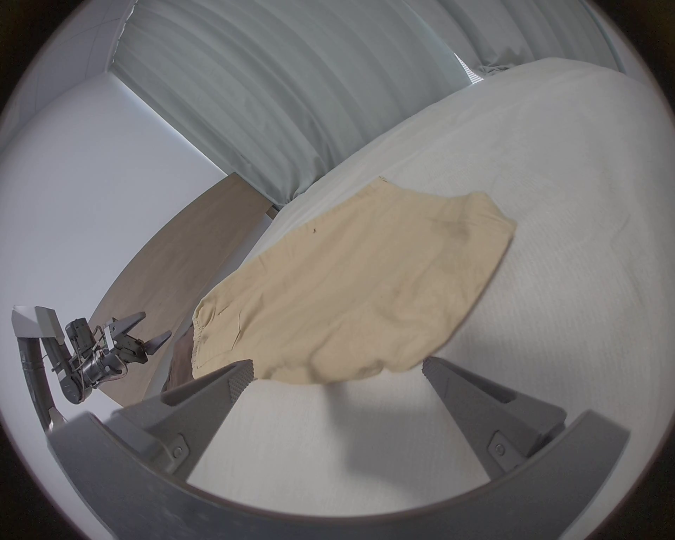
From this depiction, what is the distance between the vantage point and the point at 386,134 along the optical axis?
0.69 m

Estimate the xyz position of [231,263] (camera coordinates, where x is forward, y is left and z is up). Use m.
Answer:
(0.982, 0.612, 0.040)

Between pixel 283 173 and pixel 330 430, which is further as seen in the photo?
pixel 283 173

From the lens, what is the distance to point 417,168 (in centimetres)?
24.3

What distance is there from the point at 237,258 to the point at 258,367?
1.02m

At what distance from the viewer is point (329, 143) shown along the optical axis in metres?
0.93

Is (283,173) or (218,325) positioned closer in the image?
(218,325)

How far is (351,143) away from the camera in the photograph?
0.89 meters

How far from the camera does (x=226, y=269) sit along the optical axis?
0.95m

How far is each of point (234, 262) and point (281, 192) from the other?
0.59 m

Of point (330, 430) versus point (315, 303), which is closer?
point (330, 430)

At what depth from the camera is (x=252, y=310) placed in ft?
0.73

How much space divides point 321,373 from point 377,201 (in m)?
0.22

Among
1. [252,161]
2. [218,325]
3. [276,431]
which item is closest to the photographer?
[276,431]

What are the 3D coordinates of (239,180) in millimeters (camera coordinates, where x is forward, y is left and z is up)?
(1147, 697, 650)

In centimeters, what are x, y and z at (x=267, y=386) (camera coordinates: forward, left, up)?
(17.1, 7.5, -12.5)

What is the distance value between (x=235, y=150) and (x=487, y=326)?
1501 mm

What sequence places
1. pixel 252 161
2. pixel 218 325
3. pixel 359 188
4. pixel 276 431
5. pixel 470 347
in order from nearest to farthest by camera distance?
pixel 470 347
pixel 276 431
pixel 218 325
pixel 359 188
pixel 252 161

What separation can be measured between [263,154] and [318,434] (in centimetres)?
136.1

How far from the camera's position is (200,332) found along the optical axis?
0.32 m

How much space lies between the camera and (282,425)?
4.87 inches

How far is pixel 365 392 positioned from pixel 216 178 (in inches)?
59.74

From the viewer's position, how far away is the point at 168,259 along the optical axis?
28.24 inches
